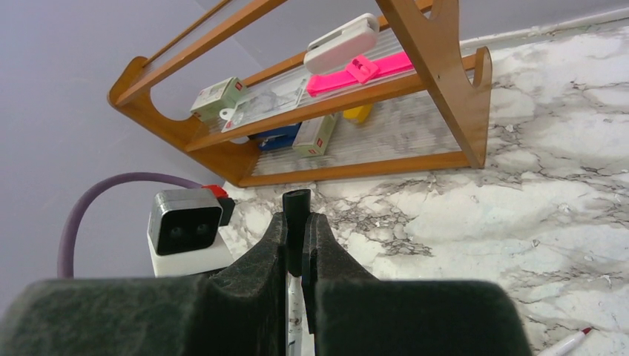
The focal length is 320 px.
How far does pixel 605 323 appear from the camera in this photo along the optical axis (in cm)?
25.7

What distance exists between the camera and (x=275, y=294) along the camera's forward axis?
0.225 feet

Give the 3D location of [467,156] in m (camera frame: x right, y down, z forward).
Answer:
(0.174, -0.027, 0.370)

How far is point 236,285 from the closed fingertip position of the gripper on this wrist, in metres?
0.080

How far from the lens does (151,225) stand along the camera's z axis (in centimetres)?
21.9

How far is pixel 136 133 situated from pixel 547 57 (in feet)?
2.399

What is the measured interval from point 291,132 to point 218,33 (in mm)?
321

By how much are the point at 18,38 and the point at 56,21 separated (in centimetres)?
6.7

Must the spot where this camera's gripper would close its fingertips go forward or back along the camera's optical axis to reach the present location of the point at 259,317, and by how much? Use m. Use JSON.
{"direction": "back", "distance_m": 0.099}

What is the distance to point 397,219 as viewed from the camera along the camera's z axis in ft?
1.407

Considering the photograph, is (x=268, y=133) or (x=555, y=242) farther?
(x=268, y=133)

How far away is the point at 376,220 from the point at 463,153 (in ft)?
0.484

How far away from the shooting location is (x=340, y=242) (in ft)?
1.534

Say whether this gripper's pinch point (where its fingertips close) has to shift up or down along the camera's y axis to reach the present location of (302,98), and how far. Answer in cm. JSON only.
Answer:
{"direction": "up", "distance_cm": 12.7}

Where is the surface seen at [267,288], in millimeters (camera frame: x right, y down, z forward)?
(-10, 22, 66)

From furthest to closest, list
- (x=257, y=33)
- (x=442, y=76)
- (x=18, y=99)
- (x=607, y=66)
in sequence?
(x=257, y=33), (x=18, y=99), (x=607, y=66), (x=442, y=76)

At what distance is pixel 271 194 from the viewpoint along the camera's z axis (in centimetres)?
63.6

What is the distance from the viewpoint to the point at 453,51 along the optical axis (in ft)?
1.086

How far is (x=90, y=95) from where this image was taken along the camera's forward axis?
61.6 centimetres

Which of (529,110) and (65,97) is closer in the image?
(529,110)

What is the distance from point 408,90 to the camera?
0.311 meters

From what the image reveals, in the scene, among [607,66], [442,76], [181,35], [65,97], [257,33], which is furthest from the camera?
[257,33]

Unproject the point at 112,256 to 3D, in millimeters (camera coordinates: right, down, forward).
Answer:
(-424, 159, 661)

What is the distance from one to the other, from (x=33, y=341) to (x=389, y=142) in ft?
1.654

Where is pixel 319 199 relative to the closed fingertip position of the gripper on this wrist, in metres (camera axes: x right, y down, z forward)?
(0.011, 0.015, 0.392)

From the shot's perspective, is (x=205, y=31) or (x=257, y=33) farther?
(x=257, y=33)

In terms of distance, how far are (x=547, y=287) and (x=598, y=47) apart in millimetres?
299
